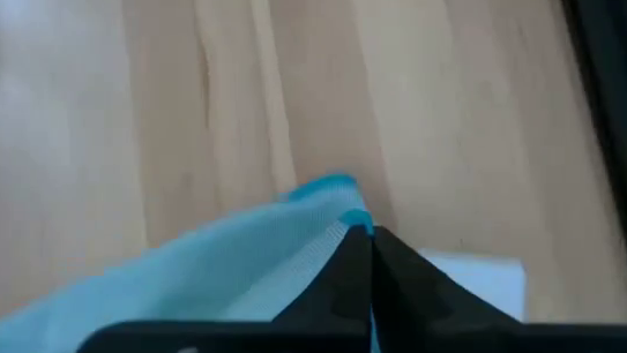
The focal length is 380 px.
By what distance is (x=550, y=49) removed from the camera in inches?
7.30

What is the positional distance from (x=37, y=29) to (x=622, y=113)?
0.340 metres

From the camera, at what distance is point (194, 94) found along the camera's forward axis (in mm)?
225

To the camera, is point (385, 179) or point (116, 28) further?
point (116, 28)

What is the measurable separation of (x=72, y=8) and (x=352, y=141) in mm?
205

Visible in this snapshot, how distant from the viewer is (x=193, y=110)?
0.224 meters

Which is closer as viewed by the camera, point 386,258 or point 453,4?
point 386,258

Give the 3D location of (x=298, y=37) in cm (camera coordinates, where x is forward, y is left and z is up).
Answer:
(21.6, 0.8, 7.8)

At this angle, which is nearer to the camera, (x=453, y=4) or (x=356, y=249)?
(x=356, y=249)

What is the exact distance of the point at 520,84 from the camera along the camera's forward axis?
0.611 ft

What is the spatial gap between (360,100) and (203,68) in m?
0.095

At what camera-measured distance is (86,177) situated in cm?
23.4

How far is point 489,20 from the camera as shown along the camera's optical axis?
0.636 feet

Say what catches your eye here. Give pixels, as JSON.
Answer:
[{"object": "hem", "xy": [358, 219]}]

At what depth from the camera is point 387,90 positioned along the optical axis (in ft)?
0.659

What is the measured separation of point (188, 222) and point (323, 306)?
0.169m

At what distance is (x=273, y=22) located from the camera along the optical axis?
0.221 m

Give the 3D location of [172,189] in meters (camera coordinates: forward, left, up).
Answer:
(0.220, 0.081, -0.008)
